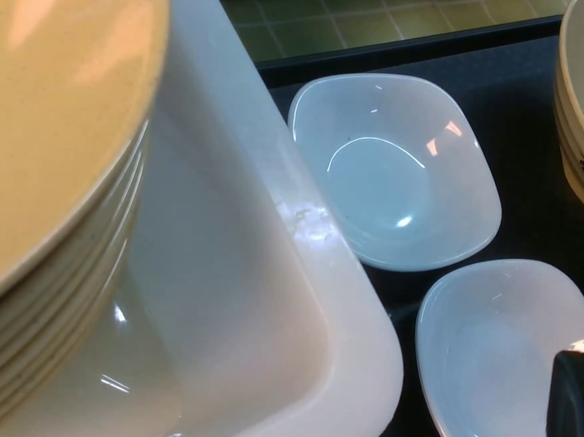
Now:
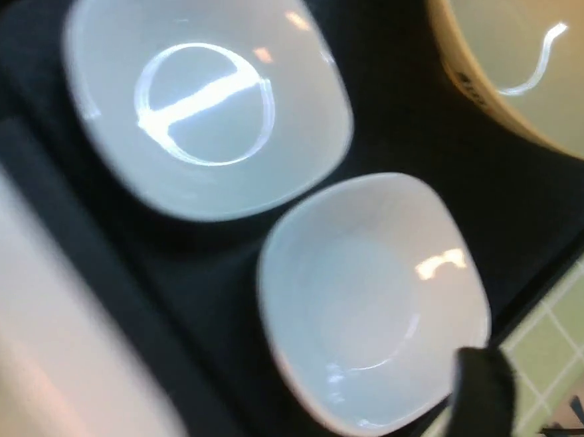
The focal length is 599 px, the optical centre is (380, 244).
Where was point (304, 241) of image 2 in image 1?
[452, 304]
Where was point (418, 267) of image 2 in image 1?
hidden
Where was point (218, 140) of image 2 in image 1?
[384, 213]
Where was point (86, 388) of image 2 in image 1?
[328, 285]
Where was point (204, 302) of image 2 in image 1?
hidden
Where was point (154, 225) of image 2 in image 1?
hidden
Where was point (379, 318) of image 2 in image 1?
[515, 396]
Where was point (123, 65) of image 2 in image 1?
[320, 142]
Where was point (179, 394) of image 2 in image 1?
hidden
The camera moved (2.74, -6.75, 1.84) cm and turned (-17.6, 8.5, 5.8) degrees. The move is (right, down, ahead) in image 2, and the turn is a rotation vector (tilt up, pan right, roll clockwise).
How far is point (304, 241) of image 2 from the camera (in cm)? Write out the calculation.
In image 1: (452, 304)
Lens distortion: small
Corrected for the turn = (452, 304) rotated by (17.6, -8.5, -5.8) degrees = (359, 115)
Parallax in y = 115 - 241 = -126 px
Pixels from centre = 115 - 244 = -129 px
Depth = (focal length * move down - pixels from centre * move ahead) / parallax = (599 * (-6.75) - (-129) * 1.84) / (-126) = (-4043.25 - (-237.36)) / (-126) = -3805.89 / (-126) = 30.2 cm
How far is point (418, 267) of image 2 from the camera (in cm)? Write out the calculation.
In image 1: hidden, so can't triangulate
Depth ≈ 34.1 cm
